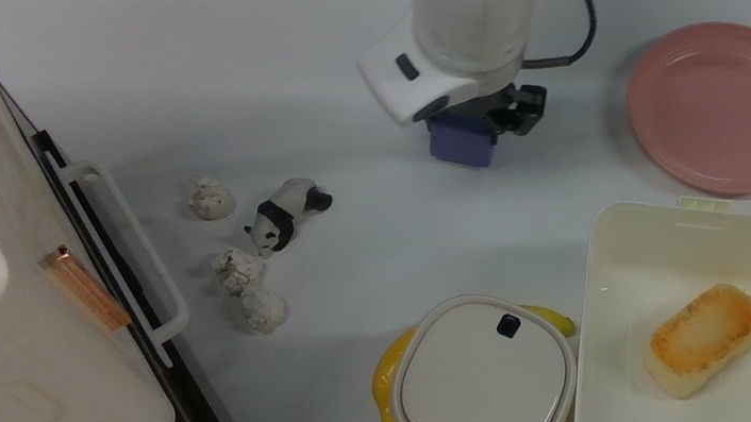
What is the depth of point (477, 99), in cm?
75.6
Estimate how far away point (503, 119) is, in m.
0.873
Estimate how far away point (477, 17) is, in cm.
61.0
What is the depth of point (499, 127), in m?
0.870
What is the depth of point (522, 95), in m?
0.823
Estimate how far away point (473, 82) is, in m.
0.703
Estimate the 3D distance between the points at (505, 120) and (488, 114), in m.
0.042
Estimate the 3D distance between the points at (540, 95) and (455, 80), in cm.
14.4
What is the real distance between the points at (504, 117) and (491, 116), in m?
0.035
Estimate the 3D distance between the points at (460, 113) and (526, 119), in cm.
7.8
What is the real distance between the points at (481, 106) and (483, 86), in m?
0.059
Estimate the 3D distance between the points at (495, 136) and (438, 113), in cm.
7.2
